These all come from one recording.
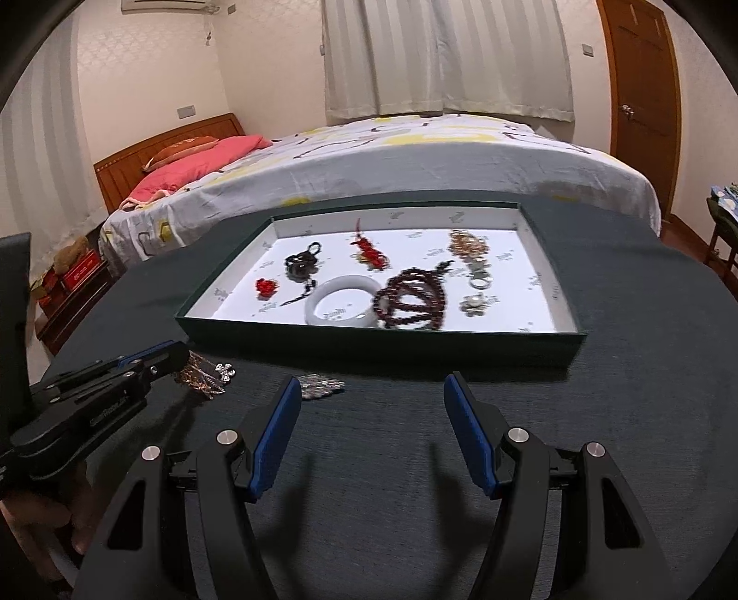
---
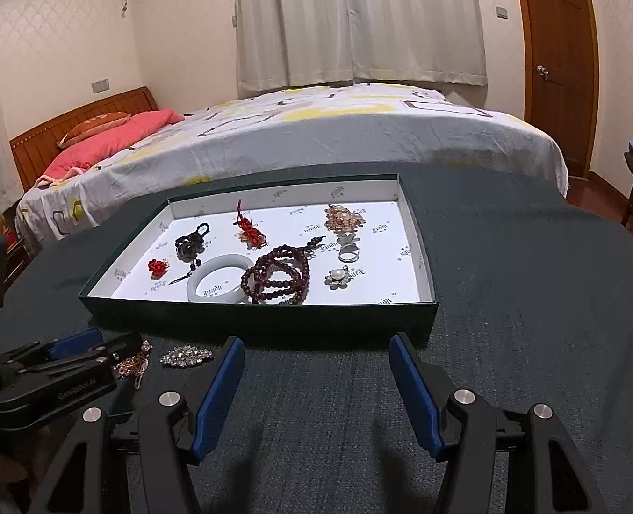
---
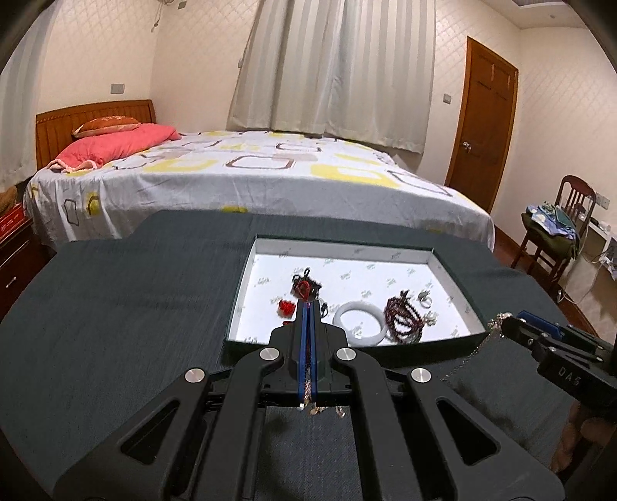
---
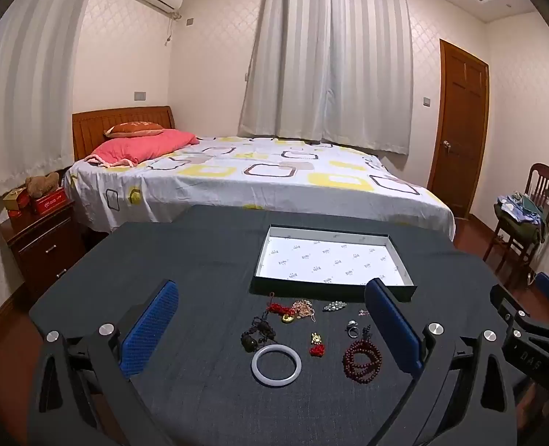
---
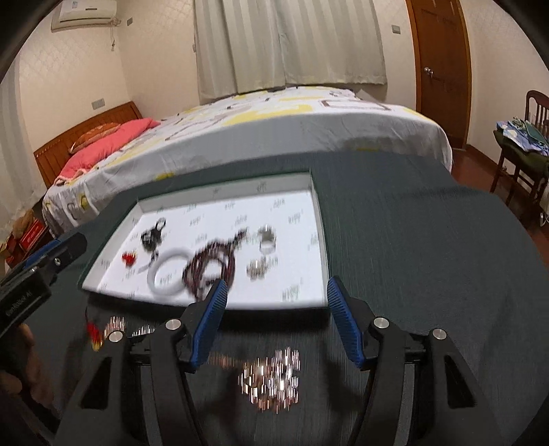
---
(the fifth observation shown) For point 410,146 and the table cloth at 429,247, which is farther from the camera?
The farther one is point 410,146.

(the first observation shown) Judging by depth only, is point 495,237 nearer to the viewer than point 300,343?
no

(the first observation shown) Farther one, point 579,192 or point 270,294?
It's point 579,192.

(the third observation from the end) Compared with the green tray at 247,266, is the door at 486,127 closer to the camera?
no

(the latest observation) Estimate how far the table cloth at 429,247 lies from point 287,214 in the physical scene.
I get 18.4 centimeters.

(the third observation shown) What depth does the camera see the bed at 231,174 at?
Its depth is about 58.9 centimeters.

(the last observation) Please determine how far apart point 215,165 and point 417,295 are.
Estimated: 50.7 centimeters.

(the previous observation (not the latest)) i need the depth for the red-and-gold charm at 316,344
That's 30.4 centimeters.

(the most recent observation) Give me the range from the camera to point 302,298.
It's roughly 18.1 centimeters from the lens.

